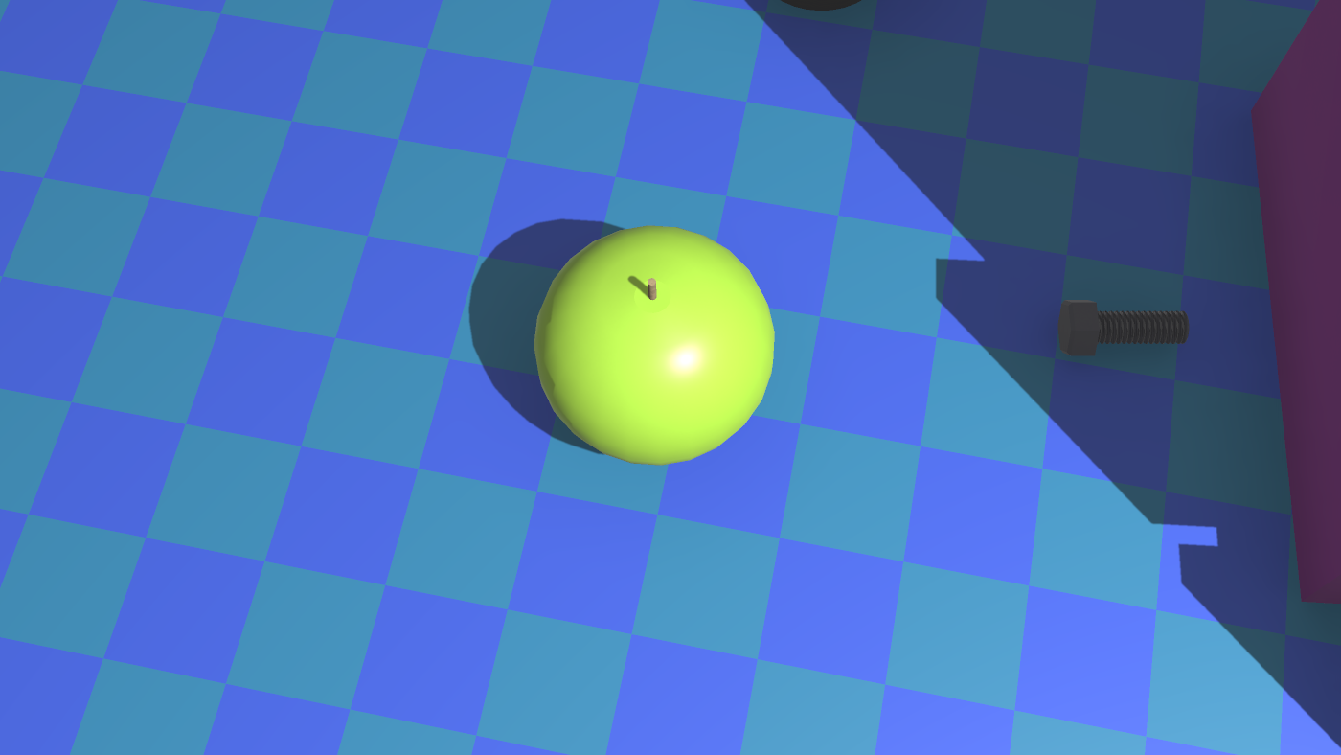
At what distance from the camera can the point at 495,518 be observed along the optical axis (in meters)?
0.522

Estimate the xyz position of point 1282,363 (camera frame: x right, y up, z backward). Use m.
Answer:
(0.215, 0.005, -0.537)

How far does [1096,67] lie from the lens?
591 millimetres

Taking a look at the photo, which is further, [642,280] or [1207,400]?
[1207,400]

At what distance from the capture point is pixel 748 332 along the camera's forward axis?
1.579 ft

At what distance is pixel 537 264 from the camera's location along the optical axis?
1.837ft

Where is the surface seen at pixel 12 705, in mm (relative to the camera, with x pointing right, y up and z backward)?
(-214, -107, -498)

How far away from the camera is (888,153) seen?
57.7cm

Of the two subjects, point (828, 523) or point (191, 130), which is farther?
point (191, 130)

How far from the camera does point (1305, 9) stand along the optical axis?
1.973 feet

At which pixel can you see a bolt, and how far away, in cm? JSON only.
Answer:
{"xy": [1116, 327], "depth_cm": 53.3}

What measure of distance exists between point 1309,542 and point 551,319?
26.0 centimetres

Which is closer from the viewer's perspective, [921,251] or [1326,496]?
[1326,496]

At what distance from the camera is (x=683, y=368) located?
1.542 ft

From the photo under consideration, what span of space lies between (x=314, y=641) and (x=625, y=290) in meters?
0.158

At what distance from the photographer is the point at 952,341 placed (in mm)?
546

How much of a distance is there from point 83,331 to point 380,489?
12.7 cm

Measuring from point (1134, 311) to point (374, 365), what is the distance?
0.883 feet
